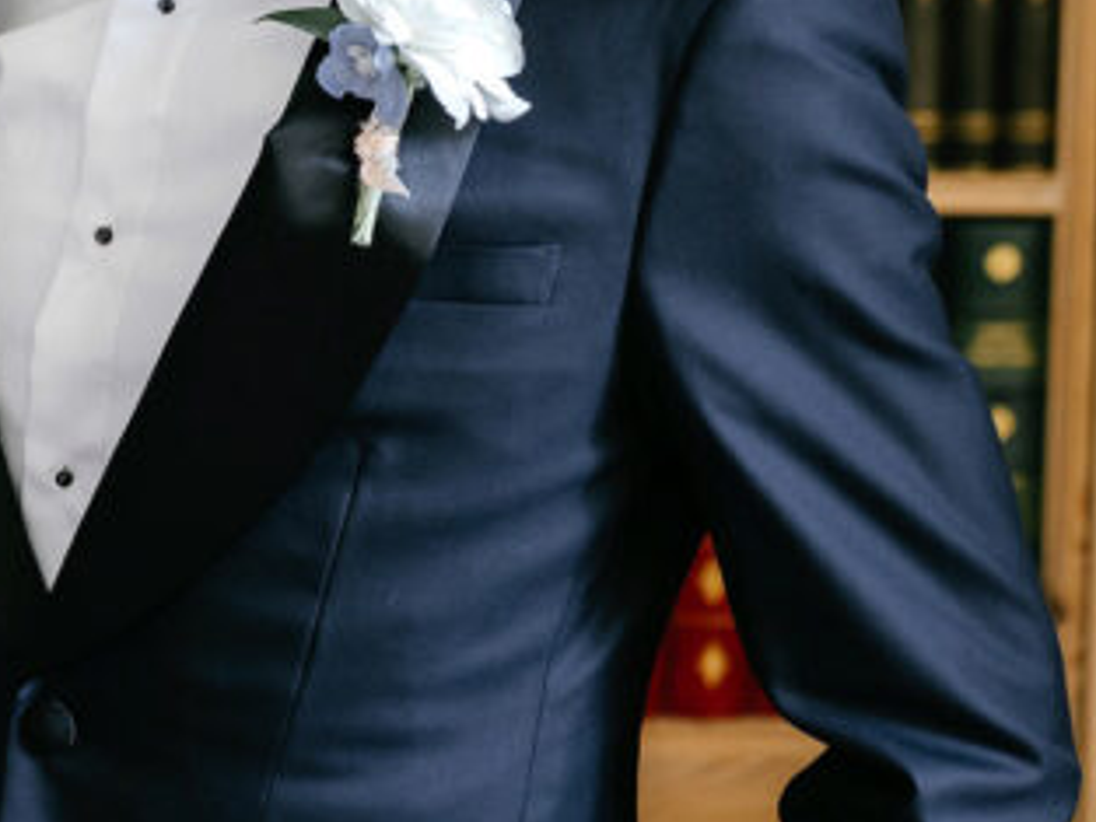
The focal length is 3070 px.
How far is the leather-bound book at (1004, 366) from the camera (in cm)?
201.6
